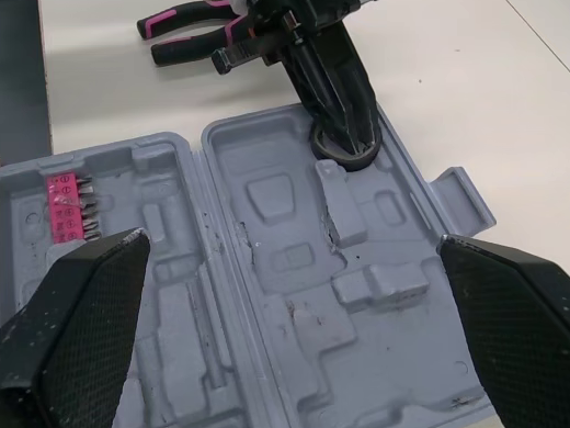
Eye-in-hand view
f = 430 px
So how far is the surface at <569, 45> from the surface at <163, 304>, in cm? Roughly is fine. 39 centimeters.
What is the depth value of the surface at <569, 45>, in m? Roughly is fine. 0.37 meters.
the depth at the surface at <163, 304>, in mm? 213 millimeters.
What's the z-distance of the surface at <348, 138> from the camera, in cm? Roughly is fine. 26 centimeters.
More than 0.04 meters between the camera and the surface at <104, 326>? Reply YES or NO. YES.
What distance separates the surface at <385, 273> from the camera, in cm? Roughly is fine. 23 centimeters.
